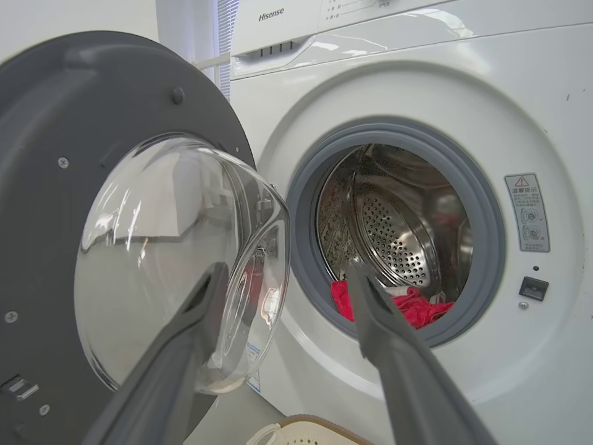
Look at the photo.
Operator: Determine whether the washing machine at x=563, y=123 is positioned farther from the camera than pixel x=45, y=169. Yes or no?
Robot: Yes.
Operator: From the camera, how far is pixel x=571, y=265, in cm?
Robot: Approximately 30.3 cm.
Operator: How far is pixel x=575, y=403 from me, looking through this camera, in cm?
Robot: Approximately 30.2 cm.
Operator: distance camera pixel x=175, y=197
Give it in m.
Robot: Approximately 0.277 m.
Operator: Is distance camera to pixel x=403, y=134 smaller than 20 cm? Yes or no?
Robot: No.
